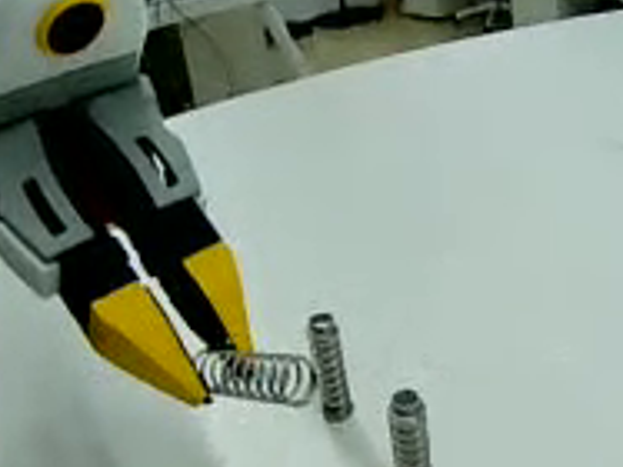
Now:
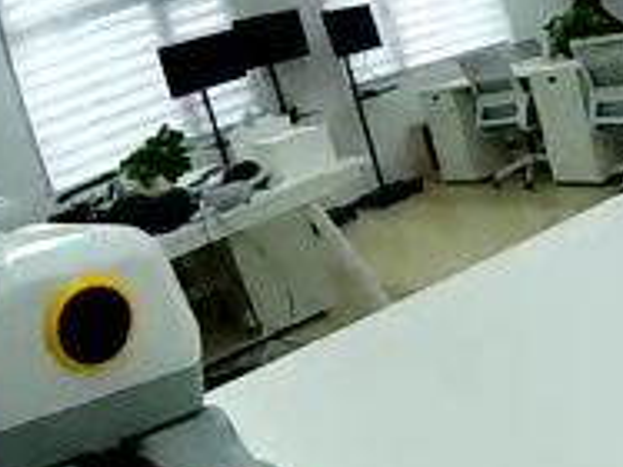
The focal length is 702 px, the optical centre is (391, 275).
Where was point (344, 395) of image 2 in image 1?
[259, 137]
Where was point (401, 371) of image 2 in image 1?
[315, 124]
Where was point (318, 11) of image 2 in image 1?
out of view
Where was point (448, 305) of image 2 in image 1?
[373, 80]
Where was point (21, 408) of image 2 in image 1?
moved
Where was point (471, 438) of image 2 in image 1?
[366, 176]
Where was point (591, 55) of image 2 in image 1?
out of view
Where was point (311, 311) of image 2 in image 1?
hidden
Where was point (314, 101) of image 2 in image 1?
out of view
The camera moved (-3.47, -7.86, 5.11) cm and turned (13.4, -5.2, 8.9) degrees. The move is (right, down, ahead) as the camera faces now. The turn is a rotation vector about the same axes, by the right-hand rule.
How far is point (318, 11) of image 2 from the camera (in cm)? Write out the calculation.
In image 1: out of view, so can't triangulate
Estimated depth ≈ 491.4 cm
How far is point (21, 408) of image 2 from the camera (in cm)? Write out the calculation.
In image 1: it moved, so can't triangulate
Estimated depth ≈ 16.2 cm
